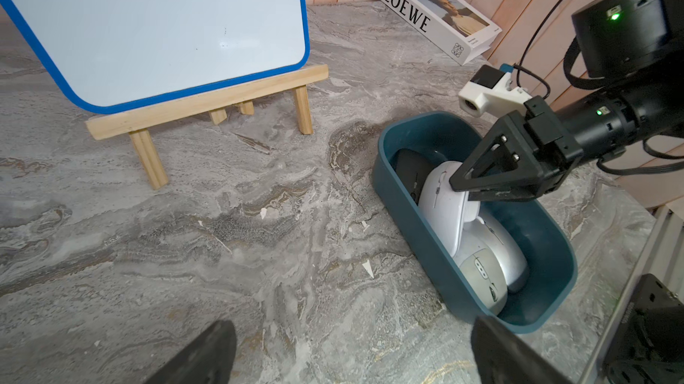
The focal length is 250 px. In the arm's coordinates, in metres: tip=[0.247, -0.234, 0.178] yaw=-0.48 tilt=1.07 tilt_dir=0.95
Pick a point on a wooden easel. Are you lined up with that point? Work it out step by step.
Wooden easel: at (133, 121)
Spot straight below the gripper: (310, 347)
Gap right in the picture ≈ -0.162 m
Gap up in the picture ≈ 0.139 m
Picture right, in the arm's axes = (cos(yaw), sin(yaw)) = (cos(-0.48), sin(-0.48)) = (0.887, -0.462)
Picture up, in the arm's axes = (-sin(yaw), cos(yaw)) = (0.462, 0.887)
Move = gap right * picture right + gap up * picture up = -0.162 * (0.887, -0.462) + 0.139 * (0.462, 0.887) = (-0.079, 0.198) m
New position = tip + move = (0.247, -0.234) + (-0.079, 0.198) = (0.168, -0.036) m
Length of the move = sqrt((-0.079)^2 + 0.198^2) = 0.213 m
Lined up (within 0.02 m)? 0.213 >= 0.02, so no
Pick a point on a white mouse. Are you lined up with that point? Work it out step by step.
White mouse: at (486, 227)
Spot straight below the gripper: (310, 347)
Gap right in the picture ≈ 0.204 m
Gap up in the picture ≈ 0.119 m
Picture right, in the arm's axes = (cos(yaw), sin(yaw)) = (cos(-0.48), sin(-0.48)) = (0.887, -0.462)
Picture up, in the arm's axes = (-sin(yaw), cos(yaw)) = (0.462, 0.887)
Move = gap right * picture right + gap up * picture up = 0.204 * (0.887, -0.462) + 0.119 * (0.462, 0.887) = (0.236, 0.011) m
New position = tip + move = (0.247, -0.234) + (0.236, 0.011) = (0.483, -0.223) m
Length of the move = sqrt(0.236^2 + 0.011^2) = 0.236 m
Lined up (within 0.02 m)? 0.236 >= 0.02, so no
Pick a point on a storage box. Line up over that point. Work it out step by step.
Storage box: at (436, 134)
Spot straight below the gripper: (310, 347)
Gap right in the picture ≈ 0.157 m
Gap up in the picture ≈ 0.249 m
Picture right, in the arm's axes = (cos(yaw), sin(yaw)) = (cos(-0.48), sin(-0.48)) = (0.887, -0.462)
Picture up, in the arm's axes = (-sin(yaw), cos(yaw)) = (0.462, 0.887)
Move = gap right * picture right + gap up * picture up = 0.157 * (0.887, -0.462) + 0.249 * (0.462, 0.887) = (0.254, 0.148) m
New position = tip + move = (0.247, -0.234) + (0.254, 0.148) = (0.501, -0.086) m
Length of the move = sqrt(0.254^2 + 0.148^2) = 0.294 m
Already lined up (within 0.02 m)? 0.294 >= 0.02, so no
